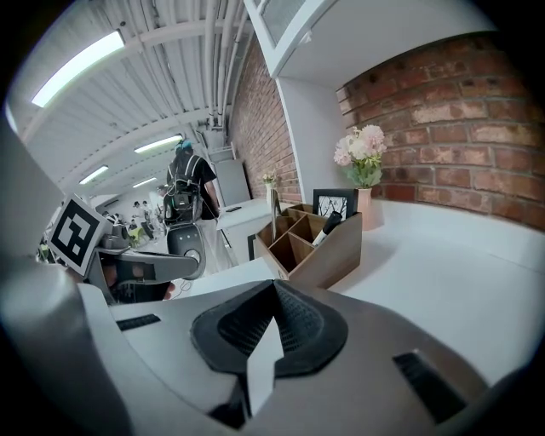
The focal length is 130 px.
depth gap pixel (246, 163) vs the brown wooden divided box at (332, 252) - 1.99 m
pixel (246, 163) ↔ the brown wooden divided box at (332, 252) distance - 2.31 m
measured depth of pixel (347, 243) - 0.20 m
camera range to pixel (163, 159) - 2.79 m
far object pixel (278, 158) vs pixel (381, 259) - Pixel (278, 158)
